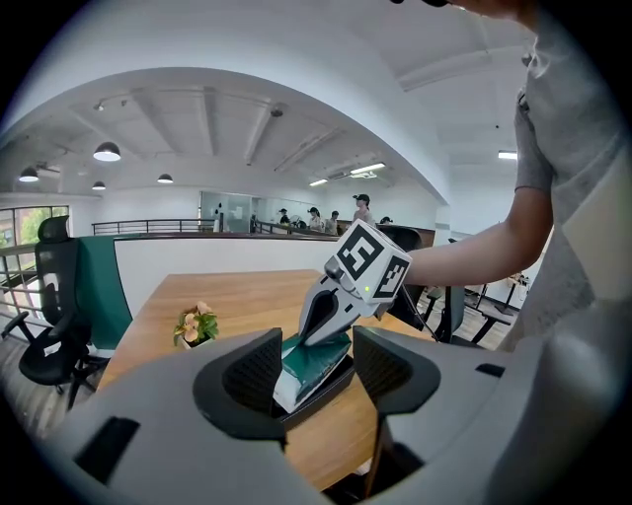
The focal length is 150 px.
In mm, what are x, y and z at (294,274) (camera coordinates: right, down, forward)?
(-137, 148, 990)

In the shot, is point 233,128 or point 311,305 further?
point 233,128

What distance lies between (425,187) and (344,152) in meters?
2.497

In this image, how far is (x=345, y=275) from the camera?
19.7cm

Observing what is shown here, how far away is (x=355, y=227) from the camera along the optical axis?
0.184 metres

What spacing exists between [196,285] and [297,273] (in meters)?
0.622

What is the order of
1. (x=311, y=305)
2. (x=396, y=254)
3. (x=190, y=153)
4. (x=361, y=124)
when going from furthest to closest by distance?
(x=190, y=153)
(x=361, y=124)
(x=311, y=305)
(x=396, y=254)

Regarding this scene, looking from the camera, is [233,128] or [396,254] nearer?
[396,254]

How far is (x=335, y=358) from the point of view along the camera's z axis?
191mm

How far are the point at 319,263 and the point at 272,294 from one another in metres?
0.592

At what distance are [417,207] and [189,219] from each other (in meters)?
7.330

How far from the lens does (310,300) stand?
0.772 ft

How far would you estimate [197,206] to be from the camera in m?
4.397

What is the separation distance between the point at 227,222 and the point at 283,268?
5.080 metres

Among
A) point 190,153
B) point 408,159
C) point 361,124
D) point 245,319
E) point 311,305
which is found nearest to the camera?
point 311,305

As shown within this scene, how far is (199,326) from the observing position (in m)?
0.264

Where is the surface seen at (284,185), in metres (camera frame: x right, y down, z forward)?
(-1.134, -2.525, 5.274)

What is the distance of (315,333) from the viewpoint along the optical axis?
199 mm

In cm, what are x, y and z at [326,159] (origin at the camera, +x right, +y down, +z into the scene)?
(36.5, -302.8, 434.3)

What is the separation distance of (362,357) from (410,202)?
4.793 metres

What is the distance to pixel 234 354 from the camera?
0.214 feet

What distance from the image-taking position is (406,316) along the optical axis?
36.15 inches
